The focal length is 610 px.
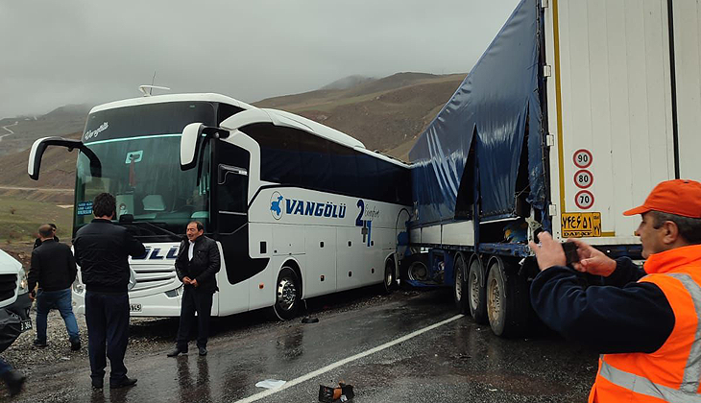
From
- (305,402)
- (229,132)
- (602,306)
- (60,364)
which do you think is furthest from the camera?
(229,132)

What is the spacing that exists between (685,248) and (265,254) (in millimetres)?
8866

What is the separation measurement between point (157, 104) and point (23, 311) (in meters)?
3.88

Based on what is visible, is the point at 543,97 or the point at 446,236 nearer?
the point at 543,97

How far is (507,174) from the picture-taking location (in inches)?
320

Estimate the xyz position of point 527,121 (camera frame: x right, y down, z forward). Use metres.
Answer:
(2.10, -0.95, 7.25)

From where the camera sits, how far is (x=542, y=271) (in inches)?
87.8

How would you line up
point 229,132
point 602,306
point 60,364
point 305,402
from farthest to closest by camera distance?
point 229,132
point 60,364
point 305,402
point 602,306

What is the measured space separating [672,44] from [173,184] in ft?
22.4

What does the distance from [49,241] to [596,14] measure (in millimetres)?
7810

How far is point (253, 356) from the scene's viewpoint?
7734mm

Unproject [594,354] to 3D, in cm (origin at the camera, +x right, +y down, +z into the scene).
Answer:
(302, 189, 756)

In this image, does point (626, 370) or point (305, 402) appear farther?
point (305, 402)

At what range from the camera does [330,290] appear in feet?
43.2

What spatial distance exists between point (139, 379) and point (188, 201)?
10.5ft

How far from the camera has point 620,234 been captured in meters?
6.42

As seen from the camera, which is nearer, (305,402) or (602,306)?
(602,306)

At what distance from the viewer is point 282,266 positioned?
1113 cm

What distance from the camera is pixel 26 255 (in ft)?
74.4

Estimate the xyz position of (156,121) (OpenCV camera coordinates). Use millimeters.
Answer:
(-3054, -1259, 9617)

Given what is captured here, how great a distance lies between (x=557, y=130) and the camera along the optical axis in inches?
256

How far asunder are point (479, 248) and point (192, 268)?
4.45 metres

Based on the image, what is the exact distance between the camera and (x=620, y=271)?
2.66 meters
